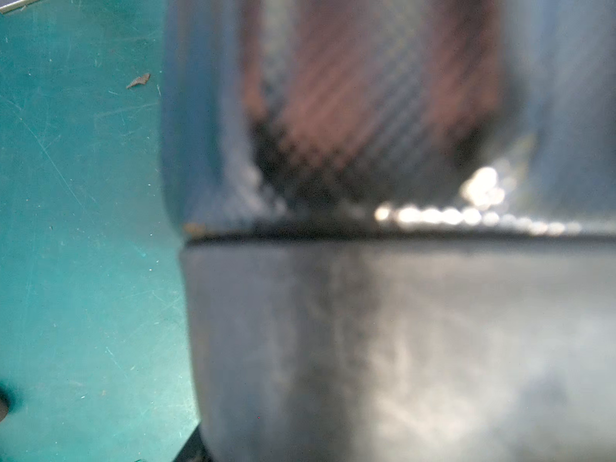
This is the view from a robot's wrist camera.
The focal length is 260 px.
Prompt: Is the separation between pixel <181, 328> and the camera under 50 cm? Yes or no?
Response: Yes

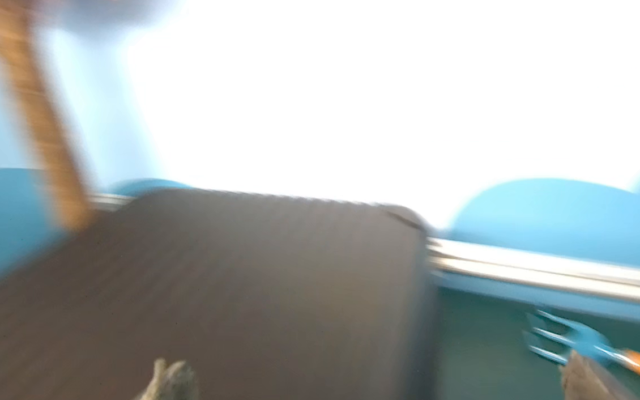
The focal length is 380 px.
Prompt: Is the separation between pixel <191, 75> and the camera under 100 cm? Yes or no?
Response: Yes

